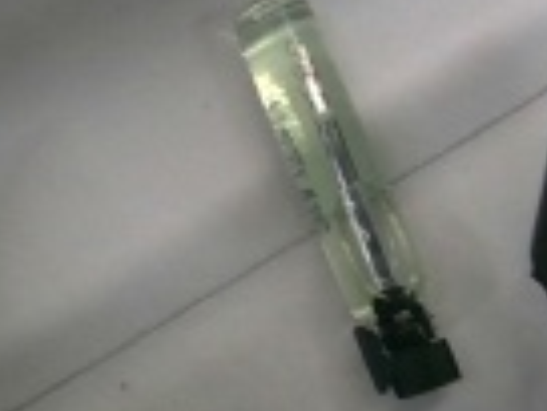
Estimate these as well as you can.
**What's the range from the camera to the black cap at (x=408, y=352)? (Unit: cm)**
It's about 10.4 centimeters away.

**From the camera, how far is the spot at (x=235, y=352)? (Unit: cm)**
Roughly 10.8 centimeters.

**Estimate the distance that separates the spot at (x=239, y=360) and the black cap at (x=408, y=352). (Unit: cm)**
About 2.0 centimeters, straight-line.

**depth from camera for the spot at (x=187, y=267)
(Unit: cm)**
10.9 centimeters from the camera.

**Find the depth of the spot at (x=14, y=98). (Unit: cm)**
I'd say 11.2 centimeters.

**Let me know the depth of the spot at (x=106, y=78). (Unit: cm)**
Roughly 11.4 centimeters from the viewpoint.

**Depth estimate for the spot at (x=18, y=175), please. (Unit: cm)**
11.0 centimeters from the camera.

